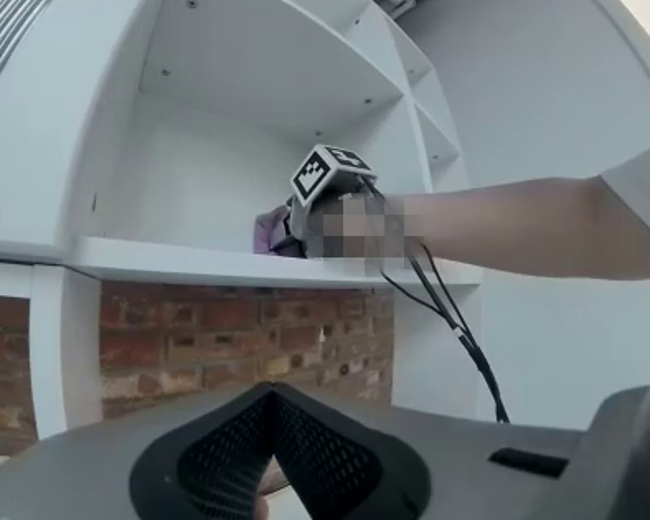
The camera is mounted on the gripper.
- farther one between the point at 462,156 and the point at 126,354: The point at 462,156.
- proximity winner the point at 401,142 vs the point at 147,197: The point at 147,197.
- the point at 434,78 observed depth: 25.8 inches.
